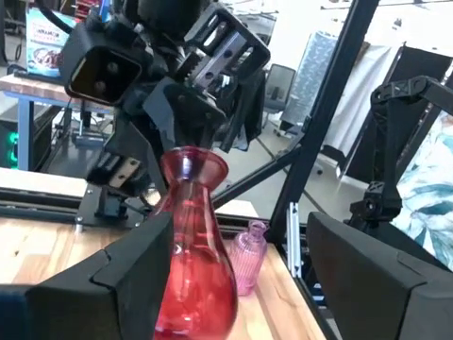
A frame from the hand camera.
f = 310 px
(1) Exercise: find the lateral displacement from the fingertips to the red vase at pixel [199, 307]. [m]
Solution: Left: 0.017 meters.
